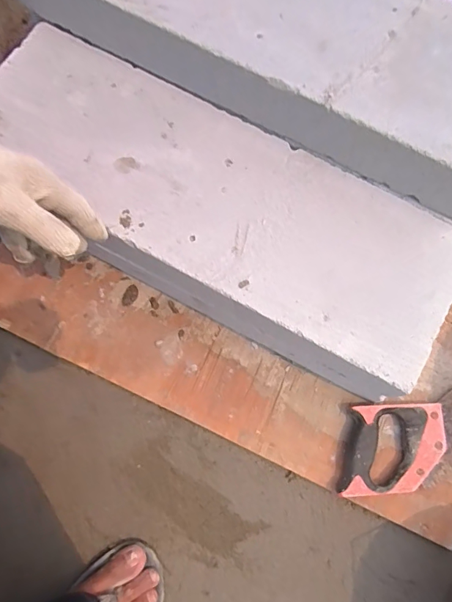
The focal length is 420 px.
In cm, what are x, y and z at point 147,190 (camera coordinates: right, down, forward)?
(-8.5, -12.2, 50.3)

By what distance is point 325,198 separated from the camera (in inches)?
19.07

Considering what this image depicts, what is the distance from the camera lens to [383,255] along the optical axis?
17.94 inches

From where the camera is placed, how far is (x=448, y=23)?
0.454 metres

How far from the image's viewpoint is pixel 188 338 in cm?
59.6

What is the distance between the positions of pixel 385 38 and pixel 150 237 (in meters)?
0.326

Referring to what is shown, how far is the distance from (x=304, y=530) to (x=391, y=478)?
130 millimetres

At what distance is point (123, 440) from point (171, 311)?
0.187 m

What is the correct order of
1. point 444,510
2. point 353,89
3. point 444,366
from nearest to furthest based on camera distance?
point 353,89 → point 444,510 → point 444,366

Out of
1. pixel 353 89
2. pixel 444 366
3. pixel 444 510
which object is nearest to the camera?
pixel 353 89

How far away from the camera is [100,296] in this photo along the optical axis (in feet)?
2.041

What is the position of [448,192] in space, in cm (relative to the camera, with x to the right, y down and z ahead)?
(23.8, -11.3, 43.7)

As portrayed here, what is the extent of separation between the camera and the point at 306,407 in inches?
21.89

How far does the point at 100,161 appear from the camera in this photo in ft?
1.689

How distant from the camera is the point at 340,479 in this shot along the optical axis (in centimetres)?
51.6

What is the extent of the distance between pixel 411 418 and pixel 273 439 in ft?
0.602

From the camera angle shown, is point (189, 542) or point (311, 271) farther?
point (189, 542)

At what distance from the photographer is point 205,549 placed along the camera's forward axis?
520 mm

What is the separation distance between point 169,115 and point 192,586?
22.63 inches

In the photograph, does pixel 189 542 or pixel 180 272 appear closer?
pixel 180 272

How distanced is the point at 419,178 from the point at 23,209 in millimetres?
386

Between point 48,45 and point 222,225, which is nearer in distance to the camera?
point 222,225

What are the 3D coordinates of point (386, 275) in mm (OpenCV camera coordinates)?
(177, -27, 451)
